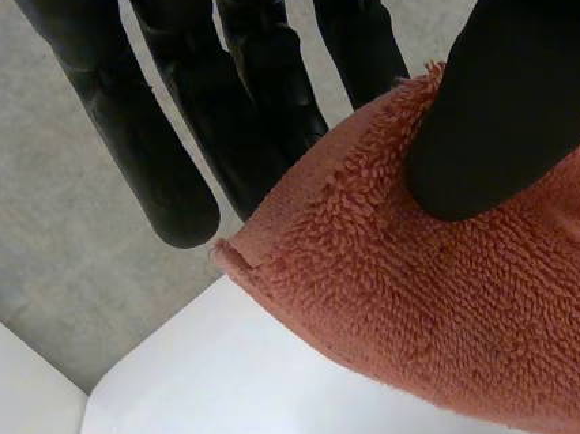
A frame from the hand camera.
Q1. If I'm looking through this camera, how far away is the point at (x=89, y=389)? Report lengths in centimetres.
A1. 74.3 cm

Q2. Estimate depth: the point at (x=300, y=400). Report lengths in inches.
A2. 15.4 in

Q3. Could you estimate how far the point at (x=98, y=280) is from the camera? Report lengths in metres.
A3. 0.717 m

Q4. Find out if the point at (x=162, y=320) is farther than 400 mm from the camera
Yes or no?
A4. yes

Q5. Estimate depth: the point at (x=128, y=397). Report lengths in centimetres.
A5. 61.5 cm

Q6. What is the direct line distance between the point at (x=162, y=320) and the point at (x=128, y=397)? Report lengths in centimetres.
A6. 14.6 cm

